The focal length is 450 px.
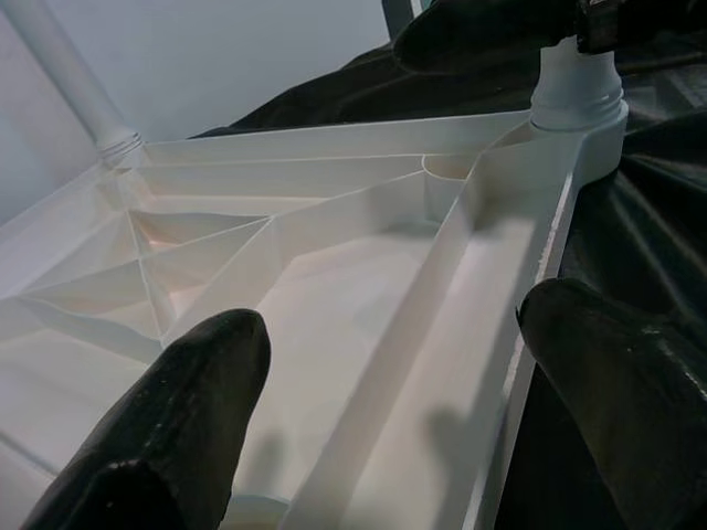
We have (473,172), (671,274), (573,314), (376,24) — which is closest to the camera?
(573,314)

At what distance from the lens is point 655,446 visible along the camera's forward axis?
2.49 inches

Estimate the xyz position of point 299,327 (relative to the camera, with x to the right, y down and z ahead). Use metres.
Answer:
(-0.030, 0.031, 0.229)

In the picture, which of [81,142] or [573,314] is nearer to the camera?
[573,314]

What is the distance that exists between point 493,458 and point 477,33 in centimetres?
16.0

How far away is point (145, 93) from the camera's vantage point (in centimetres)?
52.5

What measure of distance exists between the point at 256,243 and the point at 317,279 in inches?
1.62

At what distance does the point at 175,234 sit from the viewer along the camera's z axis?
1.099 feet

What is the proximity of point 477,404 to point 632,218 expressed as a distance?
0.421 ft

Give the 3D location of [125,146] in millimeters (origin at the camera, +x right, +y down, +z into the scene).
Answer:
(-267, -137, 507)

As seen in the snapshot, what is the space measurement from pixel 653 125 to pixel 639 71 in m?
0.079

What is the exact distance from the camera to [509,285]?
0.661 feet

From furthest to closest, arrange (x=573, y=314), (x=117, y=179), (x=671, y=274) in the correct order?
1. (x=117, y=179)
2. (x=671, y=274)
3. (x=573, y=314)

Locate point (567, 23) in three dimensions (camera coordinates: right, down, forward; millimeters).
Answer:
(79, -92, 169)

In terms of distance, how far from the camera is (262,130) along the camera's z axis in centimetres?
46.5

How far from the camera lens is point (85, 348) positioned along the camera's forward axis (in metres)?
0.263

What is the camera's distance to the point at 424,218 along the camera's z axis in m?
0.262

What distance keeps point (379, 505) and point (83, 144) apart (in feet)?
1.677

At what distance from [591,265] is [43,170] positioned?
1.727 ft

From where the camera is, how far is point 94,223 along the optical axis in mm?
407

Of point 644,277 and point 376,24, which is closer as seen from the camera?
point 644,277

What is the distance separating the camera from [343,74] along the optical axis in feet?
1.732

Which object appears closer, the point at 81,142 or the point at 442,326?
the point at 442,326
